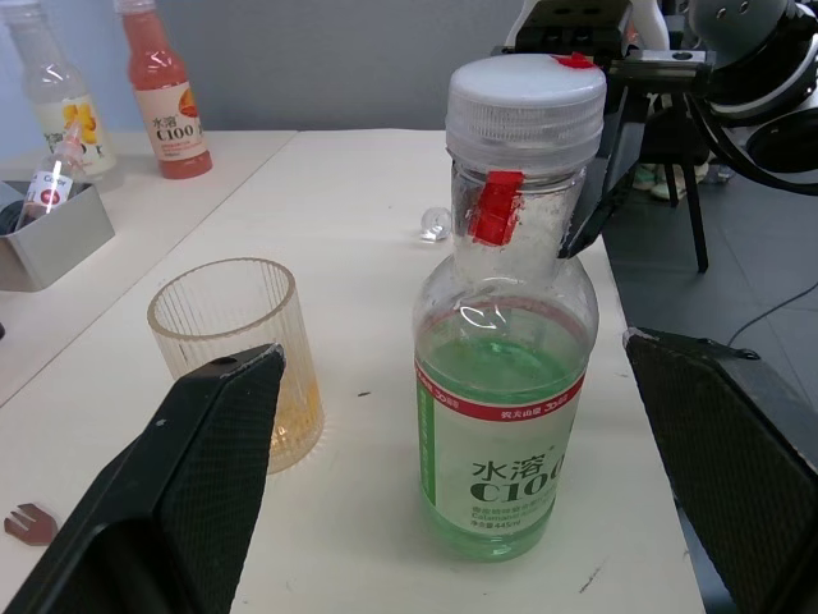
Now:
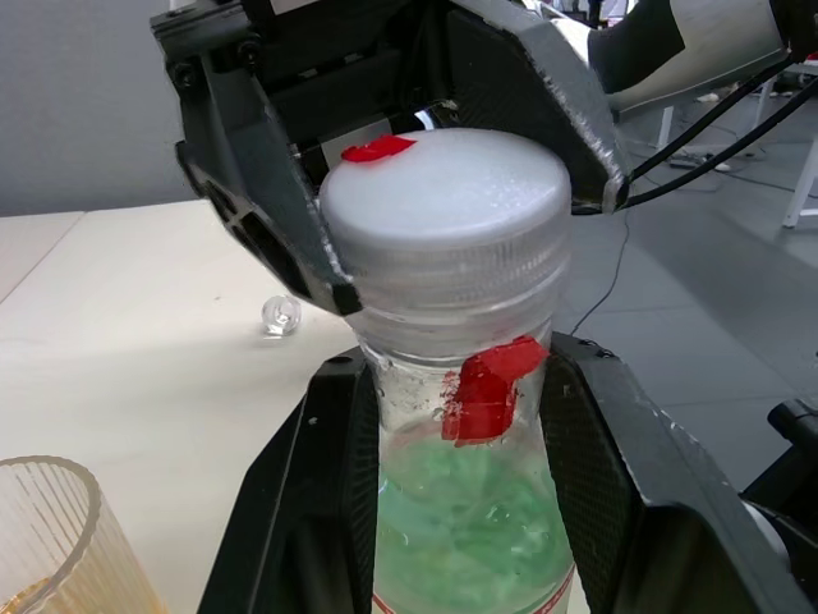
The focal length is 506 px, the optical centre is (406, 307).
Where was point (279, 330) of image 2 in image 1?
[433, 237]
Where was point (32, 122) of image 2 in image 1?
[271, 54]
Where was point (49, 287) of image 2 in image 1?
[268, 184]
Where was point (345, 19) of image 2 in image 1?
out of view
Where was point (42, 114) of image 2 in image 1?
[279, 47]
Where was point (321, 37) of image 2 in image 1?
out of view
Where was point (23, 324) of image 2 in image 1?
[249, 207]
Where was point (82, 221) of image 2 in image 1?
[296, 138]
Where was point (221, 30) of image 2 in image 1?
out of view
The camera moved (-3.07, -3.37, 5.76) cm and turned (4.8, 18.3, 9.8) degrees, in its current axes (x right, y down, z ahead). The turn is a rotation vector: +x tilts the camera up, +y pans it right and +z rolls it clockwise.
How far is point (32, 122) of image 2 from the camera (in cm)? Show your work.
Same point in image 1: (271, 54)
Lens distortion: small
Without the rotation = (271, 54) rotated by (-4.8, -18.3, -9.8) degrees = (39, 113)
Parallax in y = 113 - 122 = -9 px, too small to triangulate
Depth by eye ~ 59.1 cm
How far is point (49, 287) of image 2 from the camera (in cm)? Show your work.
Same point in image 1: (268, 184)
Lens distortion: small
Without the rotation = (268, 184) rotated by (-4.8, -18.3, -9.8) degrees = (56, 256)
Parallax in y = 256 - 287 = -31 px
Pixels from centre = 256 - 307 = -51 px
Depth = (focal length * move down - pixels from centre * move ahead) / parallax = (506 * (-3.37) - (-51) * 5.76) / (-31) = (-1705.22 - (-293.76)) / (-31) = -1411.46 / (-31) = 45.5 cm
